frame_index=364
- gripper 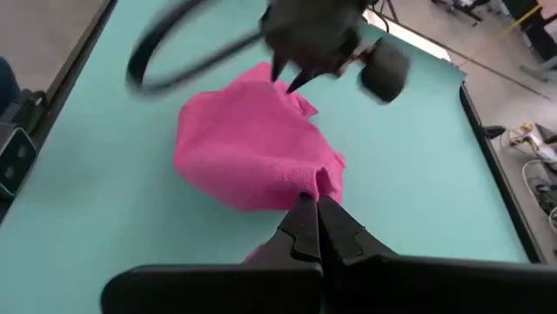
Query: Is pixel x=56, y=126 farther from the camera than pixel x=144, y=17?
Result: no
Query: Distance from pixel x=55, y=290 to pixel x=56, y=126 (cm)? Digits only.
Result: 14.6
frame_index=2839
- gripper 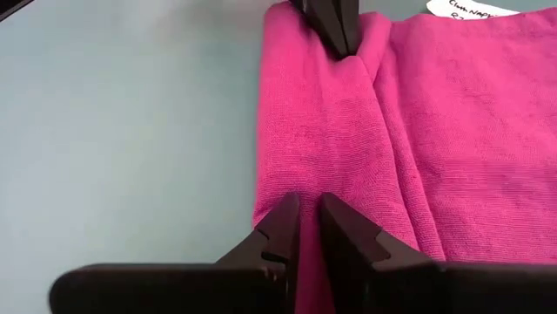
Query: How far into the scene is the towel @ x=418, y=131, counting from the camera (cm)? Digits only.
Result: 12.6
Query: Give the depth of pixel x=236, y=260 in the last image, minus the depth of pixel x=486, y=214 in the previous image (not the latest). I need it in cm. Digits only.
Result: -47.2
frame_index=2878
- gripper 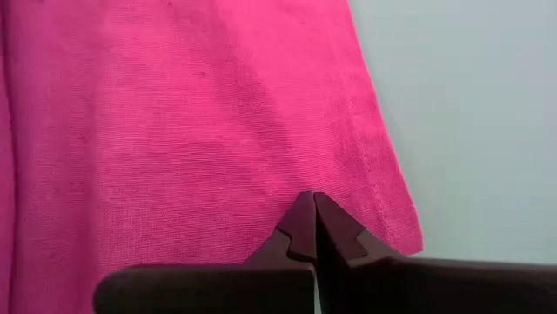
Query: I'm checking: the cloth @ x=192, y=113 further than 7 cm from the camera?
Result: yes
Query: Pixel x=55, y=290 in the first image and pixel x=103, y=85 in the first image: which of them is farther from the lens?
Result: pixel x=103, y=85 in the first image
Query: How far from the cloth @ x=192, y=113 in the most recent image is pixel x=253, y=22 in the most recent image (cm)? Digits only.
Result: 4.9
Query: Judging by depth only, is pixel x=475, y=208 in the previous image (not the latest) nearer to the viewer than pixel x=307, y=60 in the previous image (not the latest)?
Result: yes
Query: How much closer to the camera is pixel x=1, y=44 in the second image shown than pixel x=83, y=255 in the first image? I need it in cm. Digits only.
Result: 5.7
